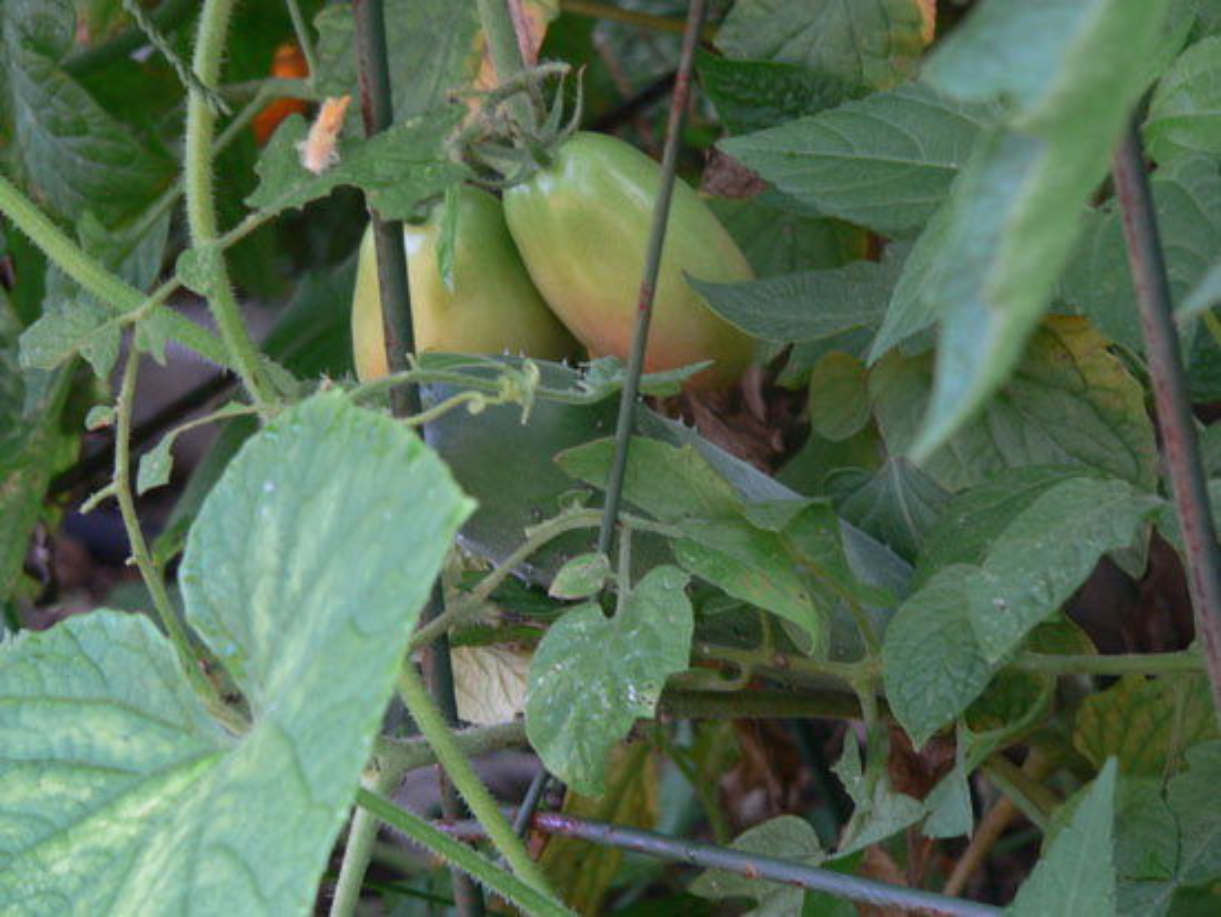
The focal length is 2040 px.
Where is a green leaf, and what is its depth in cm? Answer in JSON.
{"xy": [1031, 414], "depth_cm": 61.2}
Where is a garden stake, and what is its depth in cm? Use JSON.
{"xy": [747, 867], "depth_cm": 51.8}
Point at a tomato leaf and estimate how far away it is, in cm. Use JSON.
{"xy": [604, 676], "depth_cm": 49.8}
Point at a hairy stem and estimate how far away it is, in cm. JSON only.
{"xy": [467, 778], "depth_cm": 50.1}
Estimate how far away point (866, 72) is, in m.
0.676
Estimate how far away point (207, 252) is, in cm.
54.1
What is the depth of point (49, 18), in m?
0.764
